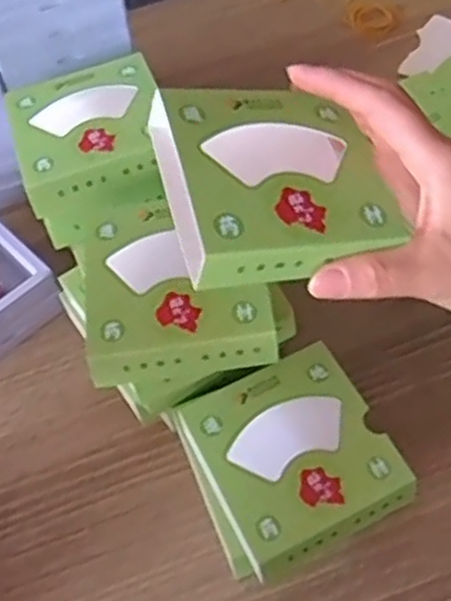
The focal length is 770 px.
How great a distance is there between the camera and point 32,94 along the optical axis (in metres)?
0.458

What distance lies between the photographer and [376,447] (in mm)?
400

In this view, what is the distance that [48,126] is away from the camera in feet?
1.437

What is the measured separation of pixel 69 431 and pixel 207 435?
10.3 centimetres

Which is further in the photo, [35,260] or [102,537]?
[35,260]

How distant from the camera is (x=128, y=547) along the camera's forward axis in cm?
43.2

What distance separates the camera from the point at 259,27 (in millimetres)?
665

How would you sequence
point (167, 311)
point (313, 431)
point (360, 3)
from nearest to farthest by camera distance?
point (167, 311) < point (313, 431) < point (360, 3)

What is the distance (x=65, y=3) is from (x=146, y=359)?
0.232 metres

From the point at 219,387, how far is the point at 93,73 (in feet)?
0.671

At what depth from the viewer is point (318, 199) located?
314mm

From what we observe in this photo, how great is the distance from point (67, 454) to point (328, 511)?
0.531 ft

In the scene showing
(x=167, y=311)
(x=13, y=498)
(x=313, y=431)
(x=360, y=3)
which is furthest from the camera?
(x=360, y=3)

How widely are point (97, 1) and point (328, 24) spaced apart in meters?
0.265

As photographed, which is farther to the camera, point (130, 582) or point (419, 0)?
point (419, 0)

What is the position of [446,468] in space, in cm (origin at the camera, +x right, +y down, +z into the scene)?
(12.5, 9.5, 44.5)

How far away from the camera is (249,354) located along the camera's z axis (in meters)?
0.370

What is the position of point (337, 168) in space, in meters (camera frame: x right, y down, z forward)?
(0.047, -0.056, 0.322)

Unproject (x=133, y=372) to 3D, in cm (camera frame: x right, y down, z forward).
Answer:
(-4.4, 3.4, 36.7)

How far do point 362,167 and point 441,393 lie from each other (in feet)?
0.641

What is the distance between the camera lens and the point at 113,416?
1.537 ft

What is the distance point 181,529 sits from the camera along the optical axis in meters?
0.434
